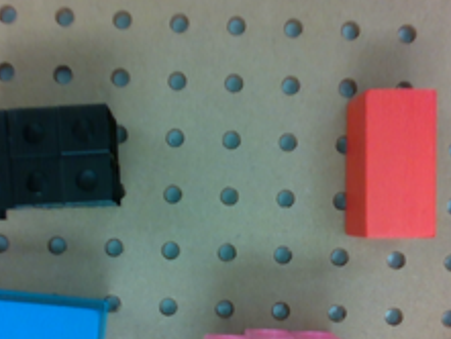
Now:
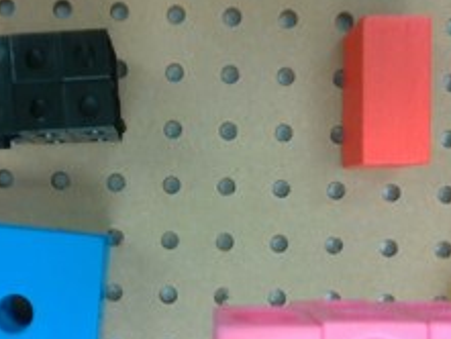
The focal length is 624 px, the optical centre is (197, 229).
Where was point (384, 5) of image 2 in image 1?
[388, 71]
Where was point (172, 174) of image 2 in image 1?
[171, 240]
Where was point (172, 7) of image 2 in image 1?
[173, 73]
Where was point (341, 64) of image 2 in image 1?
[344, 130]
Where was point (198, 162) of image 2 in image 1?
[198, 228]
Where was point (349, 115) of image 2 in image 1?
[353, 183]
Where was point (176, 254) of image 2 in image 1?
[174, 321]
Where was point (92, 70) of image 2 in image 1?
[91, 142]
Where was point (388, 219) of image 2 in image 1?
[393, 288]
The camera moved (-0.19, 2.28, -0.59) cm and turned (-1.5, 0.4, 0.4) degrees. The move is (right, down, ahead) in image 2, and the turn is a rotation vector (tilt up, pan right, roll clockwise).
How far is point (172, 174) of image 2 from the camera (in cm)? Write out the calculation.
Match in image 1: (171, 240)
Lens distortion: small
Corrected for the turn = (171, 240) rotated by (1.5, -0.4, -0.4) degrees = (167, 224)
Parallax in y = 224 - 174 = 50 px
Pixels from centre = 224 - 229 = -5 px
Depth = (focal length * move down - pixels from centre * move ahead) / parallax = (624 * 2.28 - (-5) * (-0.59)) / 50 = (1422.72 - 2.95) / 50 = 1419.77 / 50 = 28.4 cm
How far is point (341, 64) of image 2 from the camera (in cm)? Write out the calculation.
Match in image 1: (344, 130)
Lens distortion: small
Corrected for the turn = (344, 130) rotated by (1.5, -0.4, -0.4) degrees = (339, 112)
Parallax in y = 112 - 64 = 48 px
Pixels from centre = 112 - 229 = -117 px
Depth = (focal length * move down - pixels from centre * move ahead) / parallax = (624 * 2.28 - (-117) * (-0.59)) / 48 = (1422.72 - 69.03) / 48 = 1353.69 / 48 = 28.2 cm
